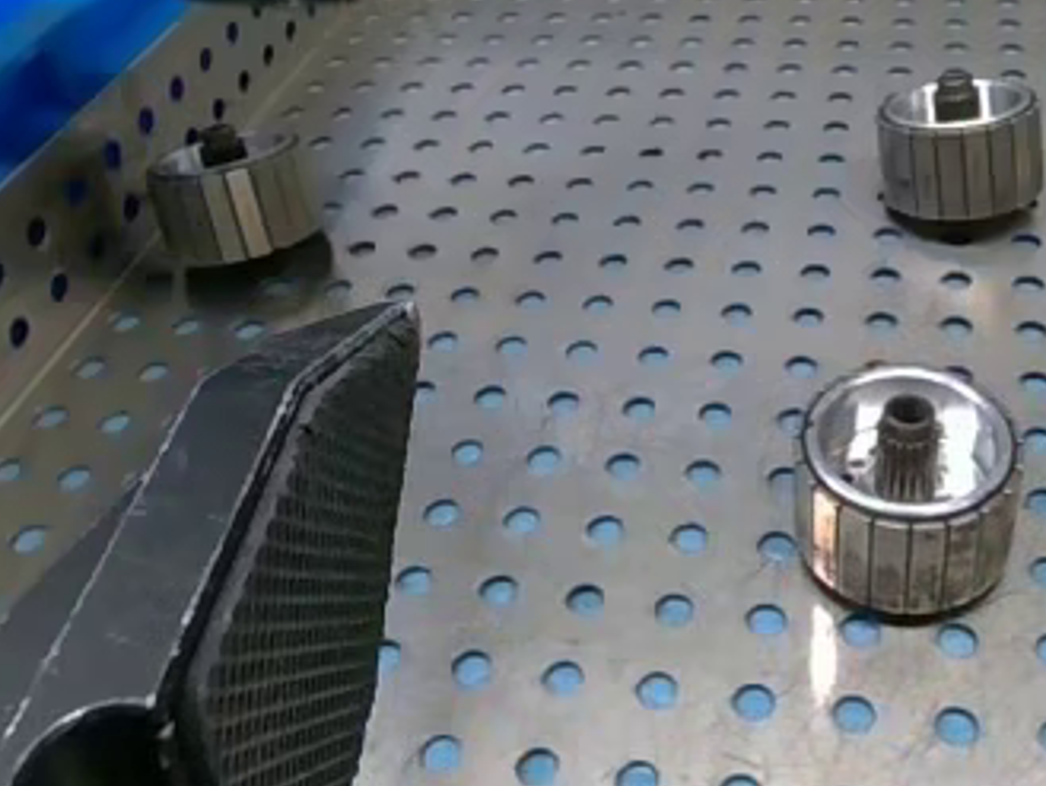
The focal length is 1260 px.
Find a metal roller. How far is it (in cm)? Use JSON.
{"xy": [961, 138], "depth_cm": 26.8}
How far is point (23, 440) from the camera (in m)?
0.248
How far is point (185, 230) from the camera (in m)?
0.282
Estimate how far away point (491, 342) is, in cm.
26.1
